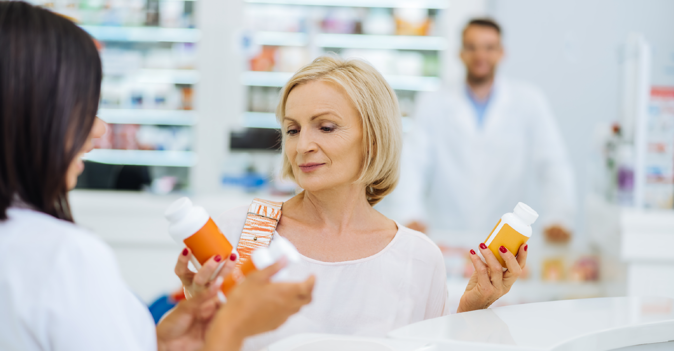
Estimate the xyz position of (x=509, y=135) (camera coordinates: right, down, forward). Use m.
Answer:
(1.03, -0.24, 3.23)

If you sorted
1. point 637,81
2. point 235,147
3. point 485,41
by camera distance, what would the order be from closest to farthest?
point 637,81, point 485,41, point 235,147

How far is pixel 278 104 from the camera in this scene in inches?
56.2

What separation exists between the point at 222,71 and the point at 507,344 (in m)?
3.63

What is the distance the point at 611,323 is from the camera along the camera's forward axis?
1.03 meters

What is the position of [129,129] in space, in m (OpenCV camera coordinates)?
(-1.74, -0.39, 4.54)

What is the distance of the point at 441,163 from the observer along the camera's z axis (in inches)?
128

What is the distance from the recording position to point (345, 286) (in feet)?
4.19

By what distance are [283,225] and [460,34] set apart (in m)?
3.23

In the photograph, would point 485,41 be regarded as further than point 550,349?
Yes

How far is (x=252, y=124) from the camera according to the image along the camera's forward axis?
179 inches

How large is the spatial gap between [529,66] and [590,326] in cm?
364

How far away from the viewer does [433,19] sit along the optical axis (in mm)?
4438

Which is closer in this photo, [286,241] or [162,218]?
[286,241]

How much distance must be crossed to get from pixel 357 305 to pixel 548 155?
2.25 m

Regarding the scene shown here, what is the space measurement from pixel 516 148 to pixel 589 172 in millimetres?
899

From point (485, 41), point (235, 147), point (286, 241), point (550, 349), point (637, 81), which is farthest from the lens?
point (235, 147)

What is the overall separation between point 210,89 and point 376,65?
1331mm

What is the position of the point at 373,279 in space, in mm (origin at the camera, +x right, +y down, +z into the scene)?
(89, 250, 1301)

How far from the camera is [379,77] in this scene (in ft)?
4.57

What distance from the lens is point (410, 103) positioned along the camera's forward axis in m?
4.52

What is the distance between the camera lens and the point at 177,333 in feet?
2.97

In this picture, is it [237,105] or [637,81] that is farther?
[237,105]
